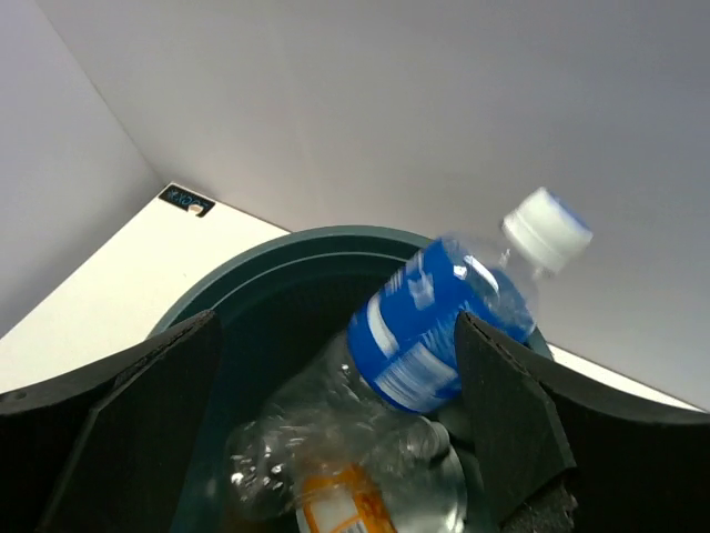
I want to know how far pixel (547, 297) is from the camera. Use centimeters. Estimated at 41.7 centimeters.
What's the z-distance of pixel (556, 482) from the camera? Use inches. About 3.0 inches from the camera.
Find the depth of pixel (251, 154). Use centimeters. Pixel (251, 154) sits about 52.8 centimeters away.
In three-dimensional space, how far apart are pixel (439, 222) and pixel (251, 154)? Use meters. I'd say 0.252 meters.
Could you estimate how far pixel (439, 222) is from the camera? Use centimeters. 42.5 centimeters, roughly.
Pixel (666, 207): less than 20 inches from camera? yes
